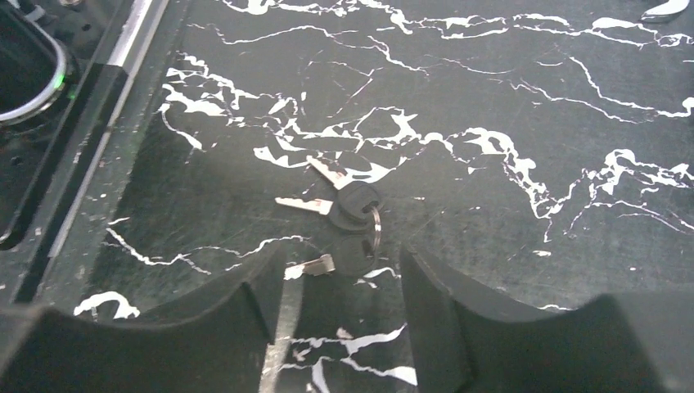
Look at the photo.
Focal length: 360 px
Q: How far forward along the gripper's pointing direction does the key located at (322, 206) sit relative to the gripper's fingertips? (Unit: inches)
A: 1.4 in
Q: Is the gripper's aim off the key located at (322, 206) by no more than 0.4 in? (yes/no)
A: no
